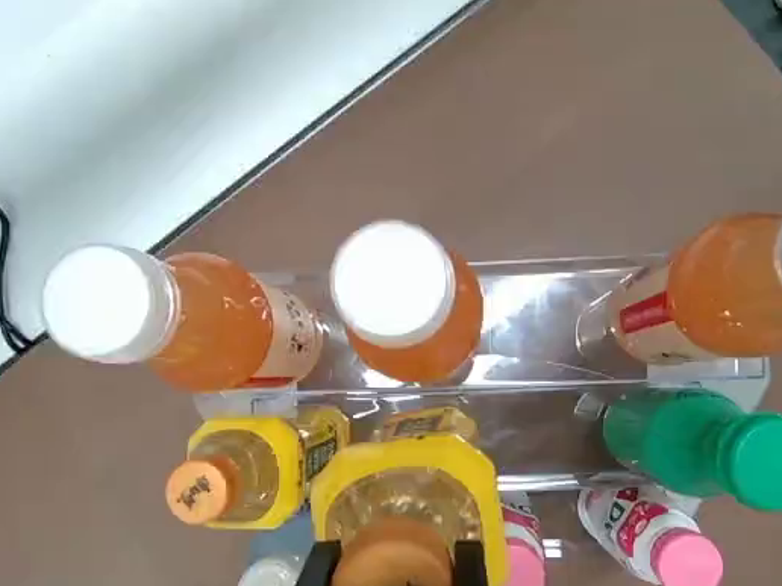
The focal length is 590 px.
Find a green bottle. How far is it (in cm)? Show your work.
Location: (690, 439)
Edges: (704, 495), (724, 397)
Apparent size = √((724 − 704)² + (495 − 397)²) = 100 px
Physical size ≈ 5.7 cm
Depth = focal length × physical size ÷ apparent size = 590 × 5.7 ÷ 100 = 33.6 cm
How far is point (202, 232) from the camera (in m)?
0.589
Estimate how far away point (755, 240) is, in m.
0.227
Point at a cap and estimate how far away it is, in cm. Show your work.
Location: (109, 297)
Edges: (109, 246), (109, 362)
Apparent size = 362 − 246 = 116 px
Physical size ≈ 3.9 cm
Depth = focal length × physical size ÷ apparent size = 590 × 3.9 ÷ 116 = 19.8 cm
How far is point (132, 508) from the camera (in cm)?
57.8
